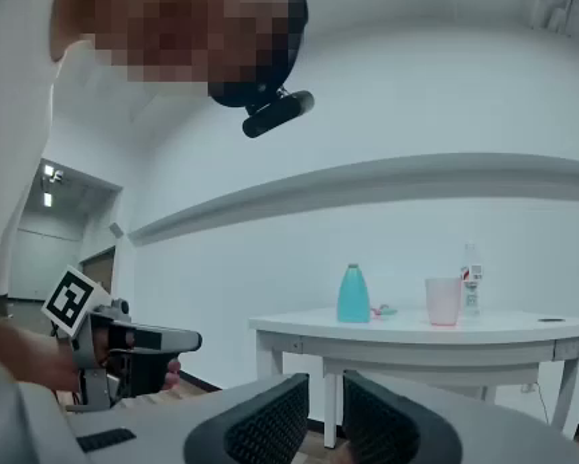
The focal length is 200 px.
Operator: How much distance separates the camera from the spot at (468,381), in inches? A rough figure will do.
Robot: roughly 9 in
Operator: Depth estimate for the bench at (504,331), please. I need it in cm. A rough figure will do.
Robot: roughly 20 cm
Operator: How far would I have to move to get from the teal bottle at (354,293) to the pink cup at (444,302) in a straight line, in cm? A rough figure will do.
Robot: roughly 19 cm
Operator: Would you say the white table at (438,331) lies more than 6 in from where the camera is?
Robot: yes
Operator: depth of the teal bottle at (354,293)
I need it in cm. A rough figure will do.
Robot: roughly 42 cm
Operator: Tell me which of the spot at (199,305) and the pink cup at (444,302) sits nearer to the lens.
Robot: the pink cup at (444,302)
